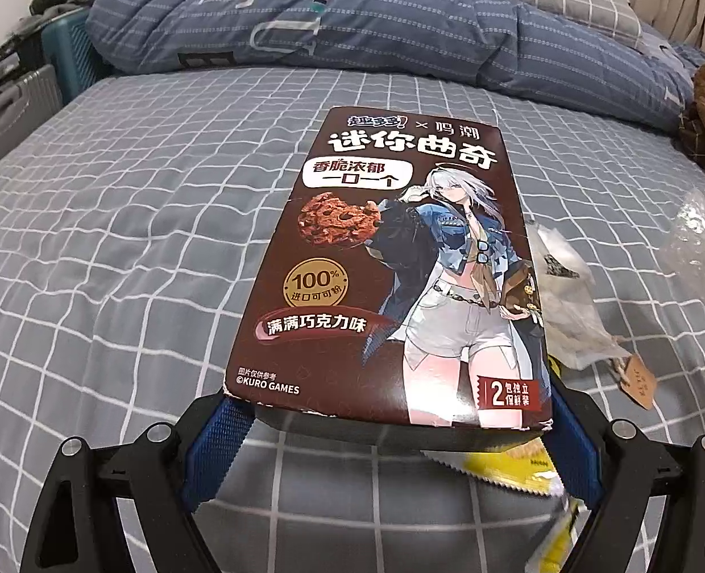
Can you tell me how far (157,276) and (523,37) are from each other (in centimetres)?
72.8

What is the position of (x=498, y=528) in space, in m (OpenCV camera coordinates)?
(0.066, 0.119, 0.128)

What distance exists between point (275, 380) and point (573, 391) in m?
0.082

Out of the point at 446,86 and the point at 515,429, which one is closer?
the point at 515,429

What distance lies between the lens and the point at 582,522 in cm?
11.9

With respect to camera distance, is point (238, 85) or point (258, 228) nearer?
point (258, 228)

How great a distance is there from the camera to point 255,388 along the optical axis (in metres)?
0.086

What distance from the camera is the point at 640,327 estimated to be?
20.6 centimetres

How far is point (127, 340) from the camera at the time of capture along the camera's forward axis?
0.188 meters

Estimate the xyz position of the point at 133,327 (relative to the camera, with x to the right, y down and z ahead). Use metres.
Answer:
(-0.143, 0.028, 0.194)

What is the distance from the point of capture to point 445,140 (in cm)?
14.5

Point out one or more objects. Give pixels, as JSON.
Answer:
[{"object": "string", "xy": [620, 366]}]

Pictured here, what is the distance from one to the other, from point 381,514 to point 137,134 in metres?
0.551

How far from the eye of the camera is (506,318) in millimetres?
93

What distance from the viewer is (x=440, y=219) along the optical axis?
11.5 centimetres

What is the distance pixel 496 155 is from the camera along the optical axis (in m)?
0.140

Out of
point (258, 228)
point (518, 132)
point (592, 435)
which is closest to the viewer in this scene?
point (592, 435)

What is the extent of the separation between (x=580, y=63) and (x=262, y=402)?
0.808m
